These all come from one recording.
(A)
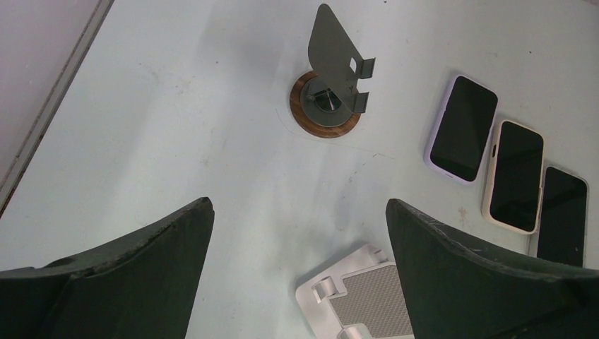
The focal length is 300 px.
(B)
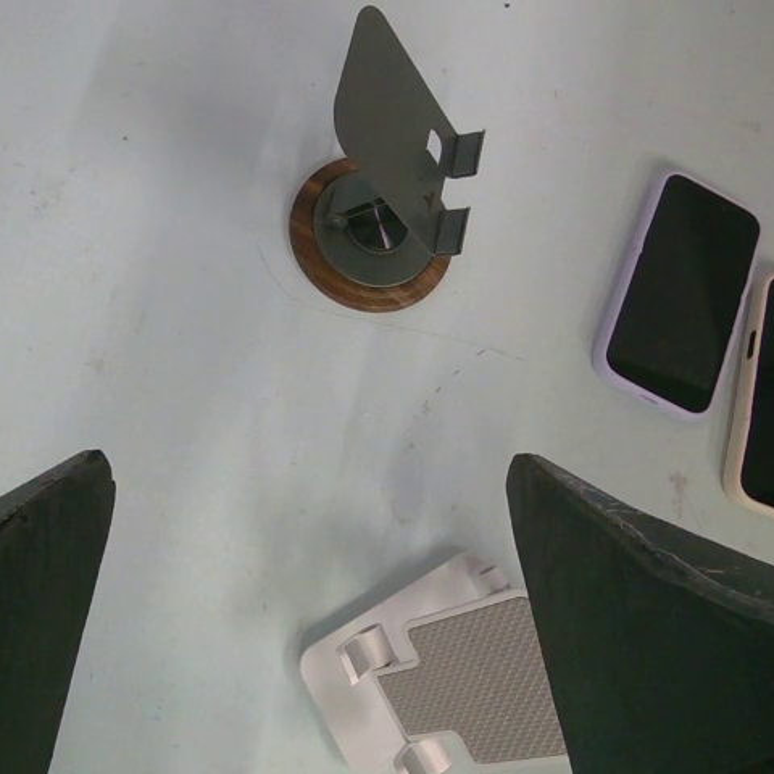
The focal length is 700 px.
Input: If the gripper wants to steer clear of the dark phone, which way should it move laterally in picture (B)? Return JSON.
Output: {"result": "left"}
